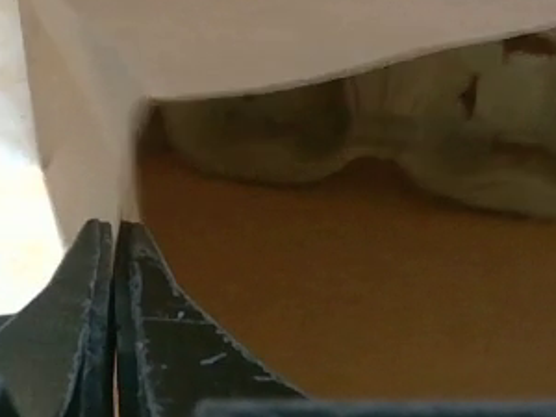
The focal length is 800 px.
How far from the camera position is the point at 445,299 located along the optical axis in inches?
11.28

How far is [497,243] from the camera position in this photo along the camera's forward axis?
317 millimetres

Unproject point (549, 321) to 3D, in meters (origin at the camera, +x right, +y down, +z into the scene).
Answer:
(0.082, 0.034, 0.276)

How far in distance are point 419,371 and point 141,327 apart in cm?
17.0

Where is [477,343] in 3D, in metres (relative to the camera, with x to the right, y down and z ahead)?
(0.058, 0.040, 0.265)

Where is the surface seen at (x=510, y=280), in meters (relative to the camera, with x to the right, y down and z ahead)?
(0.076, 0.024, 0.296)

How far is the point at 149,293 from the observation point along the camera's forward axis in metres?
0.11

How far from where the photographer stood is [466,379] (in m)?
0.25

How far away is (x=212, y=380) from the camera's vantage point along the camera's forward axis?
0.264 ft

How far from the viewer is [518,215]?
33.6cm

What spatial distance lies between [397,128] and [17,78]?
0.611 feet

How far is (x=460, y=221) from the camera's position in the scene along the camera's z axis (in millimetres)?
334

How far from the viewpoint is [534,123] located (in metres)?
0.34

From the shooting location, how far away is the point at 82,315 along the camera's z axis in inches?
3.79
